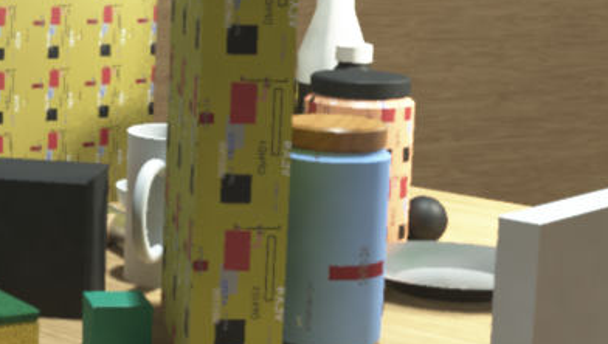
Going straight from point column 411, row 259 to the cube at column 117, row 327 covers 0.3 m.
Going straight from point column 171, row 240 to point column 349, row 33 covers 0.4 m.
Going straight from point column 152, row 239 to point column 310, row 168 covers 0.2 m.
